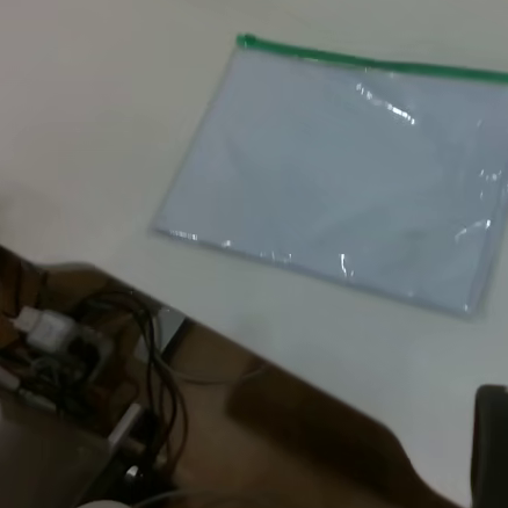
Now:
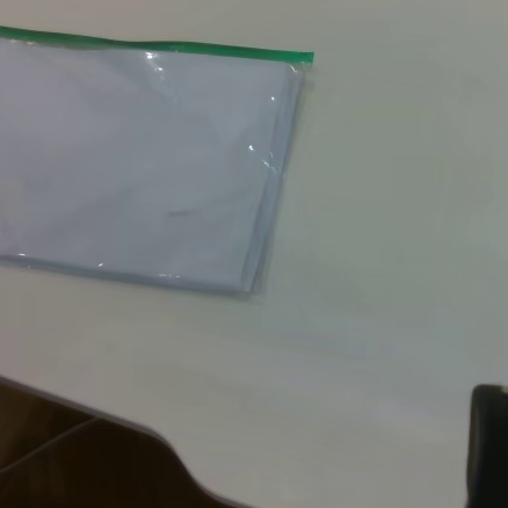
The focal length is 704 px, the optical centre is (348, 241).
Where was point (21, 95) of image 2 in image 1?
[292, 115]
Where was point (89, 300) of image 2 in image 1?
[341, 307]
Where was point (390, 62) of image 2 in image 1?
out of view
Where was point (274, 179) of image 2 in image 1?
[503, 207]
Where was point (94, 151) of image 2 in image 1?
[349, 170]
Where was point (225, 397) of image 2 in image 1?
[446, 408]
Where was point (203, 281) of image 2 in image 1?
[433, 300]
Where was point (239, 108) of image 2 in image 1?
[476, 134]
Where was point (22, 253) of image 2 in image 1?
[291, 259]
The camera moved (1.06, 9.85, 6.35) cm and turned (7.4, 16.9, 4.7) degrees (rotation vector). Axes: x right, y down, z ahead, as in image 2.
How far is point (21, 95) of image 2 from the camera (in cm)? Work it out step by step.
Same point in image 1: (292, 115)
Lens distortion: small
Corrected for the turn = (292, 115) rotated by (-7.4, -16.9, -4.7) degrees = (67, 216)
Disparity in y = 216 - 95 = 121 px
Pixels from centre = 216 - 241 = -25 px
Depth = (focal length * move down - pixels from centre * move ahead) / disparity = (704 * 9.85 - (-25) * 6.35) / 121 = (6934.4 - (-158.75)) / 121 = 7093.15 / 121 = 58.6 cm
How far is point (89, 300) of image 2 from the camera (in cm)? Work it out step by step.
Same point in image 1: (341, 307)
Lens distortion: small
Corrected for the turn = (341, 307) rotated by (-7.4, -16.9, -4.7) degrees = (134, 416)
Disparity in y = 416 - 300 = 116 px
Pixels from centre = 416 - 241 = 175 px
Depth = (focal length * move down - pixels from centre * move ahead) / disparity = (704 * 9.85 - 175 * 6.35) / 116 = (6934.4 - 1111.25) / 116 = 5823.15 / 116 = 50.2 cm
